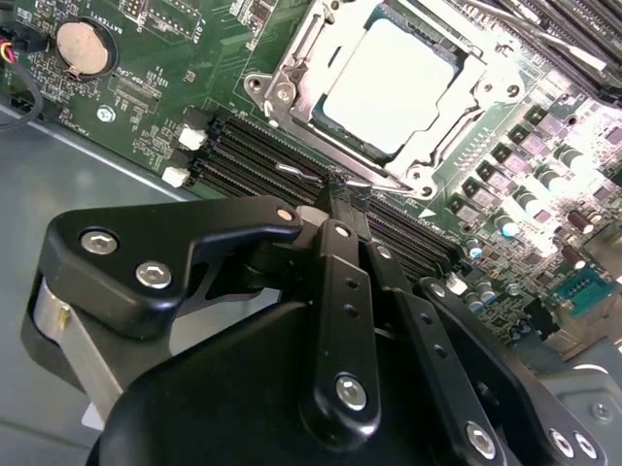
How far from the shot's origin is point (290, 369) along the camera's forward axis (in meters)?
0.07

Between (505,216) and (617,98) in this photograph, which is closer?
(617,98)

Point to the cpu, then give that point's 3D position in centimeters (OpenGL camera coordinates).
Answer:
(394,82), at (3.4, 6.0, -15.4)

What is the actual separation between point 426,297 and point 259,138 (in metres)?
0.10

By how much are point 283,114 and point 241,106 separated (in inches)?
0.75

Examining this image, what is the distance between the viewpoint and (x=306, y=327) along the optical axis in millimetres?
82

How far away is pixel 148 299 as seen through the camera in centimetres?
6.7

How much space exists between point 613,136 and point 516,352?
5.25 inches

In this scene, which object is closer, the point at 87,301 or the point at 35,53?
the point at 87,301

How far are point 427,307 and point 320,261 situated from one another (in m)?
0.03

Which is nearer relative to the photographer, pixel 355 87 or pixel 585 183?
pixel 355 87

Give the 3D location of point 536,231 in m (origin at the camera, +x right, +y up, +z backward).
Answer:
(0.117, 0.000, -0.197)

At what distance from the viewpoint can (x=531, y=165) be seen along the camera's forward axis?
0.580 ft

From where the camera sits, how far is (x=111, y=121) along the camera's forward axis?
0.17m

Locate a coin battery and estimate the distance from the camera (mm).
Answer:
[81,47], 153 mm

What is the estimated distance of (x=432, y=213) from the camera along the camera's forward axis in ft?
0.64

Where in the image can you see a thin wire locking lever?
(293, 172)

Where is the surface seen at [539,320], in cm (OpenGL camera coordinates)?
(12.8, -5.0, -21.2)

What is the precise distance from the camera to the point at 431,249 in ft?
0.67

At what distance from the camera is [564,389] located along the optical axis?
0.594ft
